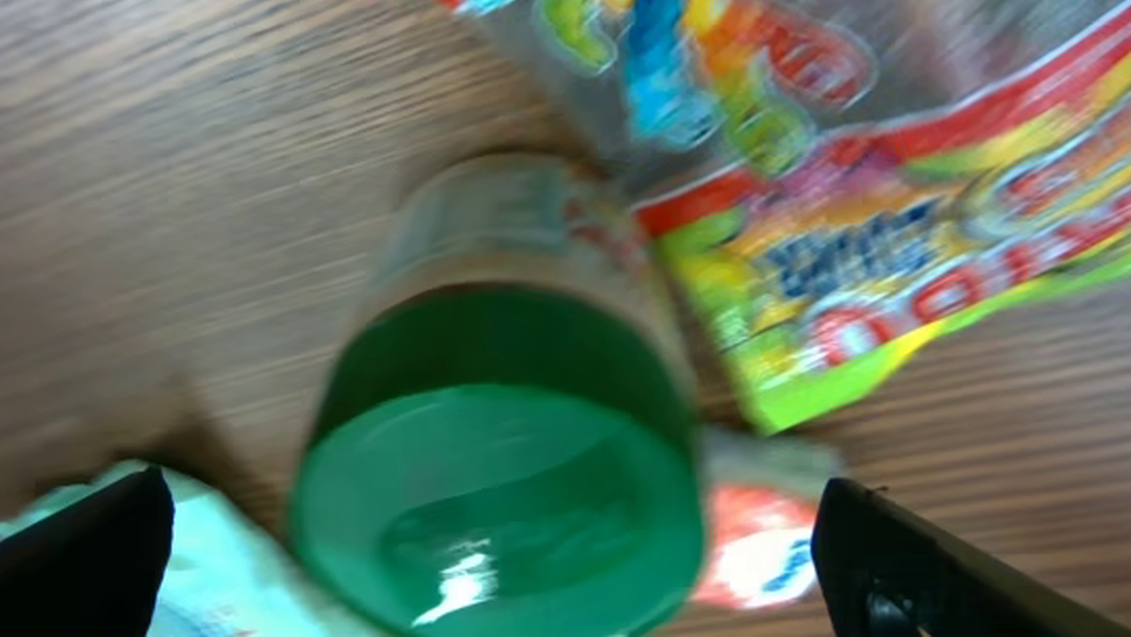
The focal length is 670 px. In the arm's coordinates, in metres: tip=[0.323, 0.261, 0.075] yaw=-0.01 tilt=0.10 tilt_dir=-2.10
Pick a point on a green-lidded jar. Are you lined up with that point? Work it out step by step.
Green-lidded jar: at (495, 503)
Where the gripper would land: (492, 482)
Gap right in the image ≈ 0.001 m
Gap up in the image ≈ -0.004 m
Image right, in the arm's axes = (cos(yaw), sin(yaw)) = (cos(-0.01), sin(-0.01)) = (1.000, -0.010)
Image up, in the arm's axes = (-sin(yaw), cos(yaw)) = (0.010, 1.000)
Move = gap right · image right + gap up · image up = 0.001 · (1.000, -0.010) + (-0.004) · (0.010, 1.000) = (0.001, -0.004) m
Target = tip + move = (0.323, 0.261) + (0.001, -0.004) = (0.324, 0.257) m
Length of the move = √(0.001² + (-0.004)²) = 0.004 m
Lined up (within 0.02 m)? 0.004 < 0.02, so yes
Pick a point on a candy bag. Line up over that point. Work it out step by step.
Candy bag: at (844, 67)
Where the gripper would land: (492, 482)
Gap right in the image ≈ 0.059 m
Gap up in the image ≈ 0.050 m
Image right, in the arm's axes = (cos(yaw), sin(yaw)) = (cos(-0.01), sin(-0.01)) = (1.000, -0.010)
Image up, in the arm's axes = (-sin(yaw), cos(yaw)) = (0.010, 1.000)
Move = gap right · image right + gap up · image up = 0.059 · (1.000, -0.010) + 0.050 · (0.010, 1.000) = (0.059, 0.049) m
Target = tip + move = (0.323, 0.261) + (0.059, 0.049) = (0.382, 0.310) m
Length of the move = √(0.059² + 0.049²) = 0.077 m
Lined up before the move (within 0.02 m)? 0.077 ≥ 0.02, so no
